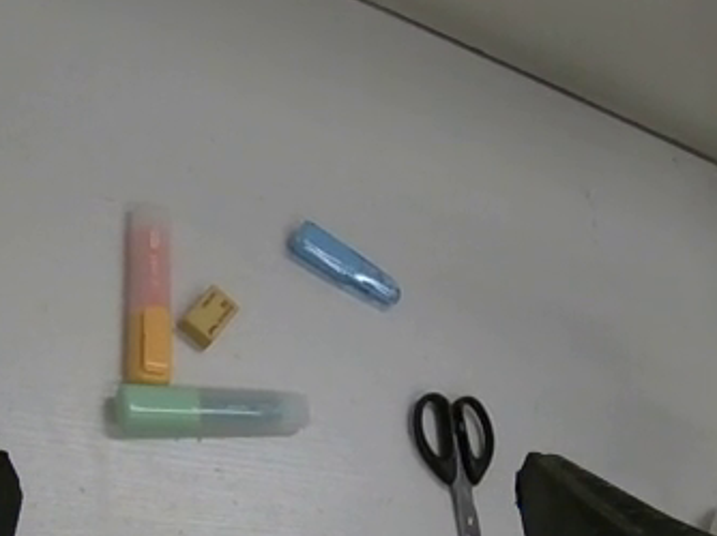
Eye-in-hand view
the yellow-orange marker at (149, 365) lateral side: Left.
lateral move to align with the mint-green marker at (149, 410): Left by 7 cm.
